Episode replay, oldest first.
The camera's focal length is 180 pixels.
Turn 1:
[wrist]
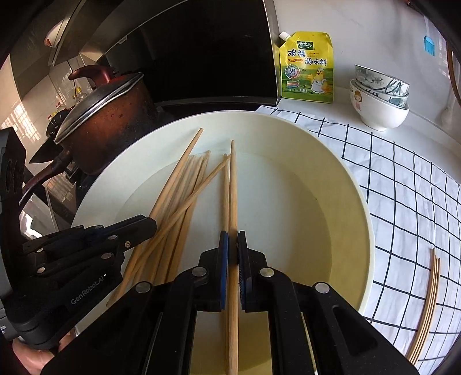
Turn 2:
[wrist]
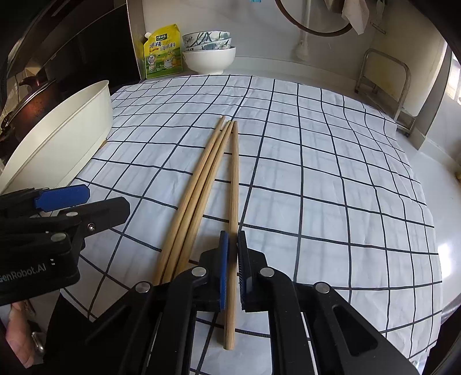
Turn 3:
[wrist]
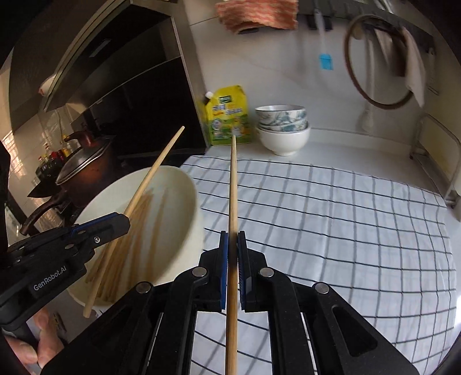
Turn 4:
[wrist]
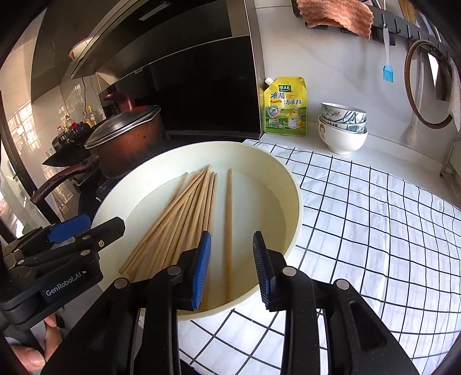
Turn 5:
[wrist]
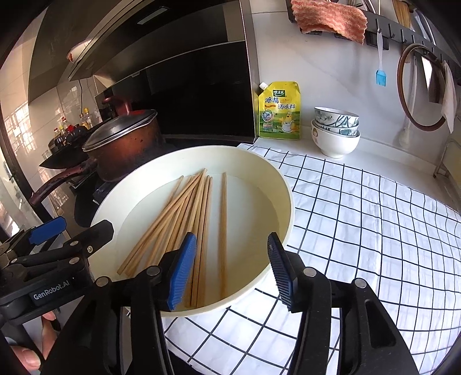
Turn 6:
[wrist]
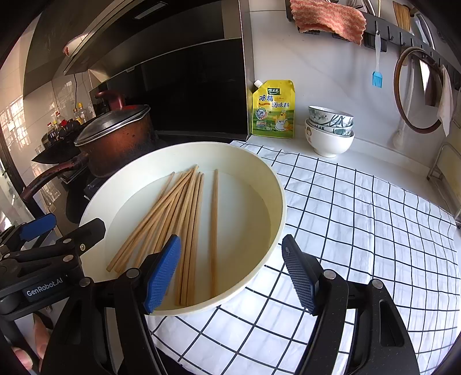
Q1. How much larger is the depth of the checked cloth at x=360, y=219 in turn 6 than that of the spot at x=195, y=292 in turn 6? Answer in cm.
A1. approximately 7.7 centimeters

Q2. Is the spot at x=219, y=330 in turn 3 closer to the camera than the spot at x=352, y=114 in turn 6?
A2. yes

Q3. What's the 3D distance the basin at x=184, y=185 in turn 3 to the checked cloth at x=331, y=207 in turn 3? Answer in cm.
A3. approximately 26.6 centimeters

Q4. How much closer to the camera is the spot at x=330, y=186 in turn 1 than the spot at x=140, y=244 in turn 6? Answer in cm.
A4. 8.5 centimeters

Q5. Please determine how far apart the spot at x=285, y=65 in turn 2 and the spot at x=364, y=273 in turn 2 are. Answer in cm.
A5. approximately 52.6 centimeters

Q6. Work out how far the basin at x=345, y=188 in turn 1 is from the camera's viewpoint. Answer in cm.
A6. approximately 11.5 centimeters

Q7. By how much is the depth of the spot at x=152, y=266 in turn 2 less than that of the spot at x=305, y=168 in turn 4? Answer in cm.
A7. 23.0 centimeters

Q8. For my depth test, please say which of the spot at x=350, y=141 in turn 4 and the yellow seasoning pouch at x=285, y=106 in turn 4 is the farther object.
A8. the yellow seasoning pouch at x=285, y=106 in turn 4

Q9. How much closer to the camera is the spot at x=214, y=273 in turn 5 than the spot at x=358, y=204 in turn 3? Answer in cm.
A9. 6.9 centimeters

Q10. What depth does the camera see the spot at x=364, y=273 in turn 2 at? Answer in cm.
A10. approximately 10.5 centimeters

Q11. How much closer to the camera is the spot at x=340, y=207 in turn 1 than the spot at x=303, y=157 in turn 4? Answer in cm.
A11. 24.0 centimeters

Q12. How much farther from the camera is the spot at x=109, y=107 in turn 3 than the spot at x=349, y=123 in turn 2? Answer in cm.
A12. 26.9 centimeters

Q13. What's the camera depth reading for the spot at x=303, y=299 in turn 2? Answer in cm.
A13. approximately 6.5 centimeters

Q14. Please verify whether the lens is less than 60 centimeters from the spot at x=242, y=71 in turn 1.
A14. yes

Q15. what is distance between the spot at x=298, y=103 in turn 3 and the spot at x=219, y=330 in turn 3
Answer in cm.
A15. approximately 52.2 centimeters

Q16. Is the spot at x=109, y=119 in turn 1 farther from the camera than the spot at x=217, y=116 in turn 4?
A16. no

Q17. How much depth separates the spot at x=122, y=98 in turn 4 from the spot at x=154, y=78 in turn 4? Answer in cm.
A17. approximately 17.2 centimeters

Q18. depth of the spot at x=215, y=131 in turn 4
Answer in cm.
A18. approximately 54.3 centimeters

